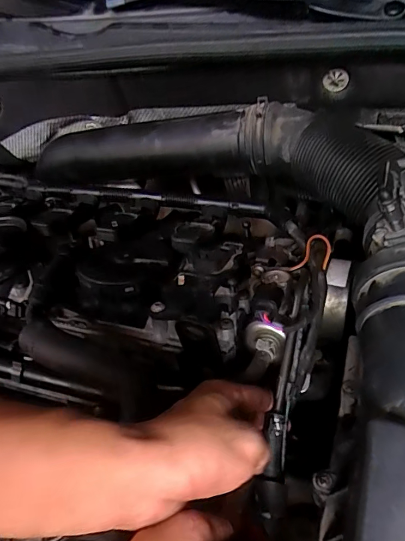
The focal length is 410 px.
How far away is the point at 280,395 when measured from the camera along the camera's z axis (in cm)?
33.1

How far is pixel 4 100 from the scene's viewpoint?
0.647m

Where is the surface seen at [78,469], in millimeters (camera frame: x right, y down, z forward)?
(-60, 97, 201)

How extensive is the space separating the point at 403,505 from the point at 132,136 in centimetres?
49.8

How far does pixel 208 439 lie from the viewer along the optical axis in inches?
8.97

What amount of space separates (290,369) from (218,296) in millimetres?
86

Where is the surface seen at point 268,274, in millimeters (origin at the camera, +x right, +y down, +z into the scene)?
(61, 3, 385)

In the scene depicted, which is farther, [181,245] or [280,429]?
[181,245]

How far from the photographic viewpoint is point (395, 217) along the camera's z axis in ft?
0.983

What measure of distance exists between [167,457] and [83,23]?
69.6 centimetres

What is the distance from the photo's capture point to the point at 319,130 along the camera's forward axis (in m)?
0.416

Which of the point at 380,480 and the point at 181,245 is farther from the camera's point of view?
the point at 181,245

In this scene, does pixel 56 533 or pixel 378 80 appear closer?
pixel 56 533

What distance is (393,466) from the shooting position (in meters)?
0.201

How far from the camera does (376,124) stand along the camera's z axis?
526 millimetres

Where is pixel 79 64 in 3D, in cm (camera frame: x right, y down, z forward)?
(-16.2, -27.3, 55.4)

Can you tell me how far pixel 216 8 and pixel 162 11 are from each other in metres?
0.084

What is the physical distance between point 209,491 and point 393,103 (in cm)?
48.7

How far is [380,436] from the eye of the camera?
0.699 feet

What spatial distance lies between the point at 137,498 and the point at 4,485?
0.207 feet

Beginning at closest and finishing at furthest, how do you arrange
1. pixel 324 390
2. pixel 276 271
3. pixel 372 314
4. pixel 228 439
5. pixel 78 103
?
pixel 228 439 → pixel 372 314 → pixel 276 271 → pixel 324 390 → pixel 78 103

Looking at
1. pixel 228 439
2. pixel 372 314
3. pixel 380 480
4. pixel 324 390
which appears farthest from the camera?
pixel 324 390

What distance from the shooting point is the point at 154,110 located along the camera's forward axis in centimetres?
61.6
